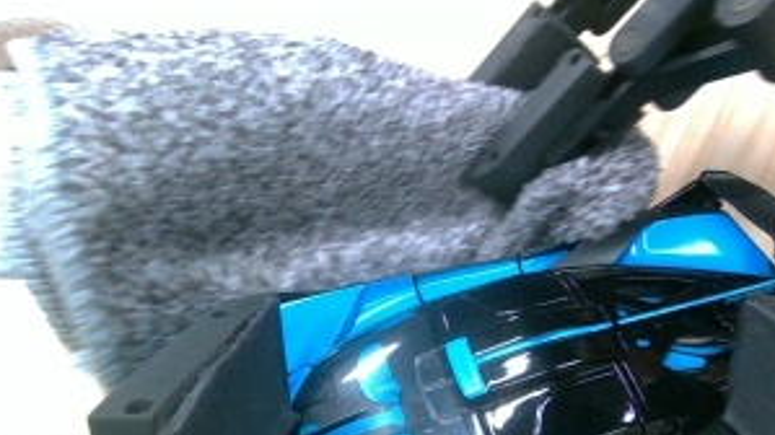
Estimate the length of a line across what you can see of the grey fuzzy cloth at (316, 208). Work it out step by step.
Actual span ≈ 12.9 cm
Endpoints: (9, 208), (641, 208)
Span in the image = 641 - 9 = 632 px
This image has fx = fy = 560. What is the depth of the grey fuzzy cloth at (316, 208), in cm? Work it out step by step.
Depth = focal length × actual span / span in the image = 560 × 12.9 / 632 = 11.4 cm
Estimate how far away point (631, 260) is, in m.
0.13
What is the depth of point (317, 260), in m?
0.12
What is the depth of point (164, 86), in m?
0.10
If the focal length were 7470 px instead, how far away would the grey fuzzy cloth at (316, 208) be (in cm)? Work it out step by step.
Depth = focal length × actual span / span in the image = 7470 × 12.9 / 632 = 152.5 cm
